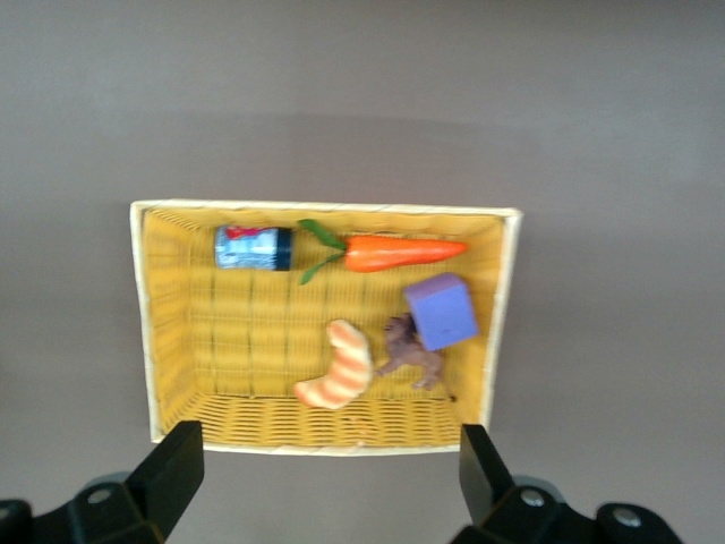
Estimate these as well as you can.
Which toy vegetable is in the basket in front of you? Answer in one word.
Carrot

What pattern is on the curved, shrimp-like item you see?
Orange and pale stripes

Guess how far the surface at (32, 281) is from the lens. Report lengths in m.
About 0.506 m

Report the depth value at the yellow basket at (153, 329). Report lengths in m.
About 0.470 m

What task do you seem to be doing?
Picking items from a basket

